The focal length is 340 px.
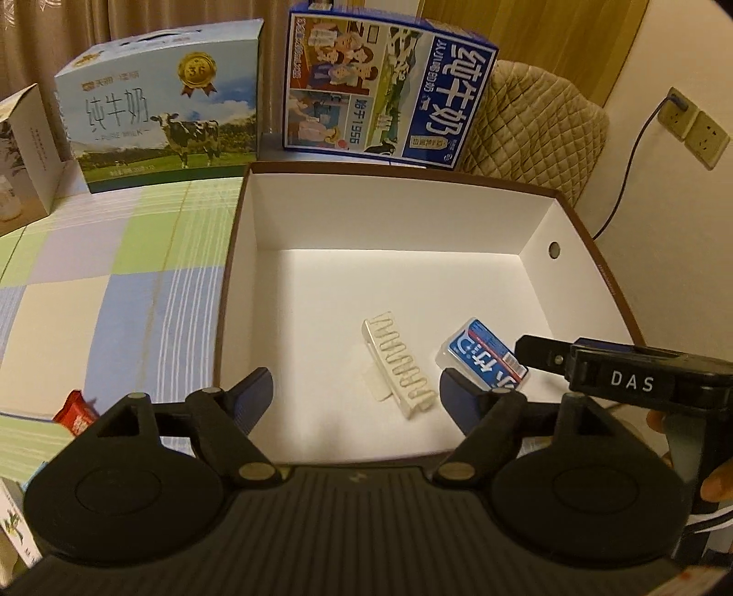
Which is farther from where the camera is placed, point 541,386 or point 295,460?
point 541,386

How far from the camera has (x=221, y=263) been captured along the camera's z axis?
13.87 inches

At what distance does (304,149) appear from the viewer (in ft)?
1.60

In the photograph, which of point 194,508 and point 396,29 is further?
point 396,29

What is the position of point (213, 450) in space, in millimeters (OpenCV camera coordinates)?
(-33, 35, 66)

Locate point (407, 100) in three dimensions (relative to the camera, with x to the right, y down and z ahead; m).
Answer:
(0.066, -0.270, 0.423)

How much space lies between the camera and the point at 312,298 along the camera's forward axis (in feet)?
1.13

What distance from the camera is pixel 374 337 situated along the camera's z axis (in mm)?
277

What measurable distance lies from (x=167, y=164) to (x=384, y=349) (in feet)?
1.23

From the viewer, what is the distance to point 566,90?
486 millimetres

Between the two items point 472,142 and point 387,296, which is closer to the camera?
point 387,296

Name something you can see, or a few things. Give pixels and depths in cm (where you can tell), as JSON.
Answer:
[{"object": "white-lined cardboard box", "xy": [536, 229], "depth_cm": 38.7}, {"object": "clear floss-pick case", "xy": [481, 360]}]

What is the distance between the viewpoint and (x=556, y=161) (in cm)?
60.5

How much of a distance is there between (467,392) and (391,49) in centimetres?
42.7

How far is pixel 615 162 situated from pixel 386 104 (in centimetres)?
57.2

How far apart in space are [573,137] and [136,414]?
79.1 centimetres

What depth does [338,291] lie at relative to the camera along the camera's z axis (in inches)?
13.88

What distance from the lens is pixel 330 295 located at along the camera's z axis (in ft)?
1.14
